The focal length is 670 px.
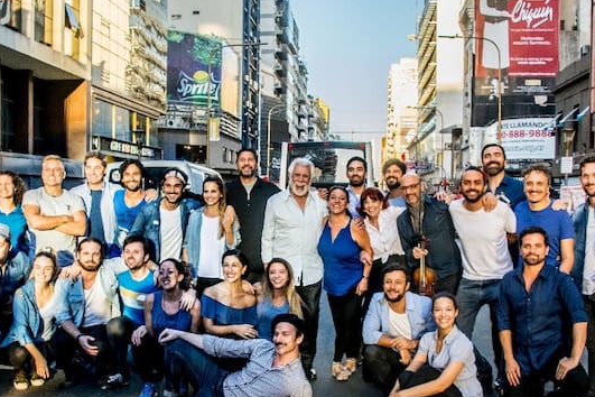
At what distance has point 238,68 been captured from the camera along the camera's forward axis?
240ft

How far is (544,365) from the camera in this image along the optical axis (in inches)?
185

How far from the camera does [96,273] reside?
575 centimetres

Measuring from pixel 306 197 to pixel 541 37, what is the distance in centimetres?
5800

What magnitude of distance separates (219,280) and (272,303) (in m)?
0.81

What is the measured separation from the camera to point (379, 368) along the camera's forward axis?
540cm

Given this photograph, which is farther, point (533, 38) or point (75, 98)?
point (533, 38)

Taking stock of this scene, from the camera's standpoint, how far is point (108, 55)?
3715 centimetres

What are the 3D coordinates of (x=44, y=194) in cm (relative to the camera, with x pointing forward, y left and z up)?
(609, 230, 3)

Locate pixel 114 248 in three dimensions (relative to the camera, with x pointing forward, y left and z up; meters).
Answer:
(6.71, 1.83, -0.50)

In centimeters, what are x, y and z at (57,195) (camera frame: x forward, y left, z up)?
(608, 217, 2)

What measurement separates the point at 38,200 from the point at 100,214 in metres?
0.81

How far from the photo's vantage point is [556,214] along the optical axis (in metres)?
5.17

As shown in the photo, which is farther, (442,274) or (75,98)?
(75,98)

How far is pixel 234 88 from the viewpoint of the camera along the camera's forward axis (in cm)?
7269

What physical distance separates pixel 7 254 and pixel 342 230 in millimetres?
2841

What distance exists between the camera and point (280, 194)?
611 centimetres

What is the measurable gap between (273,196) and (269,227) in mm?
292

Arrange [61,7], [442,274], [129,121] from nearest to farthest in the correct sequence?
[442,274] → [61,7] → [129,121]

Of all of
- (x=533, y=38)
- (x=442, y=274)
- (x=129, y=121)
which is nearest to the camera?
(x=442, y=274)

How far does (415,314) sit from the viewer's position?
5.37m

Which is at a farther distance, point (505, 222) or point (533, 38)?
point (533, 38)

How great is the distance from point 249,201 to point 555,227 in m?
2.79
